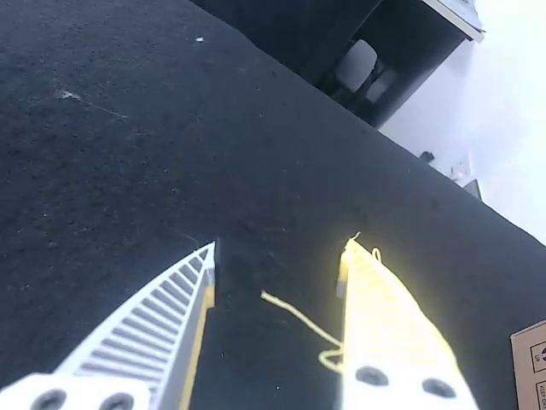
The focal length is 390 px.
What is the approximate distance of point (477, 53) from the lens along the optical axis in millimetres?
1410

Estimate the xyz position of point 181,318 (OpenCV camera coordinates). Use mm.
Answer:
(-21, 31, 101)

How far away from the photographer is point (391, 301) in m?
0.101

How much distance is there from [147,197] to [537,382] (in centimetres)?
30.5

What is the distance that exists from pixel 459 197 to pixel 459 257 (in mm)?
95

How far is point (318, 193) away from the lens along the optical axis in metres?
0.312

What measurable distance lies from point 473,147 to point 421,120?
23.7 centimetres

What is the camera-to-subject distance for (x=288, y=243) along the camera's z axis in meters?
0.264

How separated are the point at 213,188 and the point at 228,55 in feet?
0.544

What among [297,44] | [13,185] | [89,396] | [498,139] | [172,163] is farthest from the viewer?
[498,139]

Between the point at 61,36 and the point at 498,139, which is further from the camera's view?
the point at 498,139

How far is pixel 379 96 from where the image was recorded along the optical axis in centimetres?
160.9

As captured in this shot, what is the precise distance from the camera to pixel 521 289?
14.64 inches

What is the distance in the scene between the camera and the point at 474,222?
0.406 m

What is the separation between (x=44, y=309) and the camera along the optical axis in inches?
6.76

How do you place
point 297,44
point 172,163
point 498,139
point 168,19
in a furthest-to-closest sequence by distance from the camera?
point 498,139, point 297,44, point 168,19, point 172,163

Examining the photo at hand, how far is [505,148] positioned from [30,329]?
1.460 metres

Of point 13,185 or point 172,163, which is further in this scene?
point 172,163

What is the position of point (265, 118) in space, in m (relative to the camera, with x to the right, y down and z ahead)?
(0.003, -0.071, 0.338)

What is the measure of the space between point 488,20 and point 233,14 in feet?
3.821

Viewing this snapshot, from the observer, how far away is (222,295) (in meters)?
0.217

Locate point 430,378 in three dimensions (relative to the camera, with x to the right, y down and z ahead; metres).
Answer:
(0.033, 0.035, 0.076)

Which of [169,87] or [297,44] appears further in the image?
[297,44]
